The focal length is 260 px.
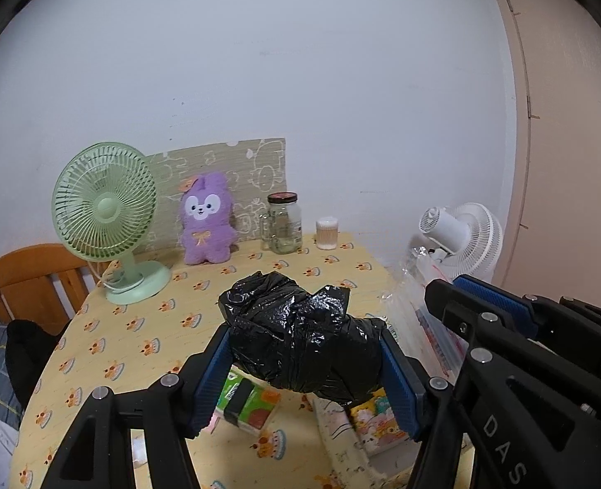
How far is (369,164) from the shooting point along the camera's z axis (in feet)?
2.370

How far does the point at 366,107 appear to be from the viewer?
2.144 ft

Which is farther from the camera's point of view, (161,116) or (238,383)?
(161,116)

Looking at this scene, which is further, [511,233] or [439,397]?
[511,233]

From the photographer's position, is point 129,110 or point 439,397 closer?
point 439,397

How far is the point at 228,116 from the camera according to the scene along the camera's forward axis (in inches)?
22.92

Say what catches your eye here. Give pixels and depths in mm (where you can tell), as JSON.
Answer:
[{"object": "green desk fan", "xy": [105, 210], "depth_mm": 331}, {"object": "glass jar", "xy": [284, 227]}, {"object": "purple plush", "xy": [208, 227], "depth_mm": 568}, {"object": "small swab tub", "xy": [326, 233], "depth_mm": 631}, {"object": "crumpled black plastic bag", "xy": [287, 306], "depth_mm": 107}]

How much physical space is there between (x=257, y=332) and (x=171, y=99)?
671 mm

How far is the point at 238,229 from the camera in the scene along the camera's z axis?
701 millimetres

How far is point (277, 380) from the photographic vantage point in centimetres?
10.0

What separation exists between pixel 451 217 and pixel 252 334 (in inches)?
29.57

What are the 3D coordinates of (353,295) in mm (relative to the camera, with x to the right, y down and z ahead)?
(96, 93, 450)

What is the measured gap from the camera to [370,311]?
0.404 m

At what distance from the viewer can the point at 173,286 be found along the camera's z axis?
0.498 meters

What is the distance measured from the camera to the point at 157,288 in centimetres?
48.4

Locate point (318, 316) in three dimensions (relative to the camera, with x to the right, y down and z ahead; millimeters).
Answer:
(7, 29, 101)

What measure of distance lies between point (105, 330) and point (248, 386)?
32.9 cm

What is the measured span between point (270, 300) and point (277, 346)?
0.023 meters
